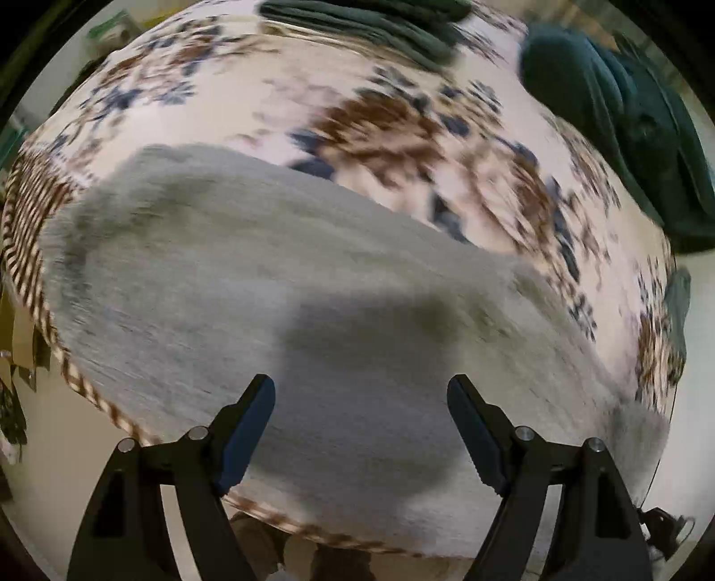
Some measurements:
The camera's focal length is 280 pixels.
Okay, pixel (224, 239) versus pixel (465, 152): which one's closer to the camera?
pixel (224, 239)
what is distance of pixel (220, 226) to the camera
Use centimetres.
18.8
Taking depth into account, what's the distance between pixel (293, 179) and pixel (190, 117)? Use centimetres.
18.2
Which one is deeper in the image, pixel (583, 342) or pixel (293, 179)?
pixel (583, 342)
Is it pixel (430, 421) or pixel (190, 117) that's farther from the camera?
pixel (190, 117)
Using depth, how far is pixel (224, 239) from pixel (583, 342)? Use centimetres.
38.0
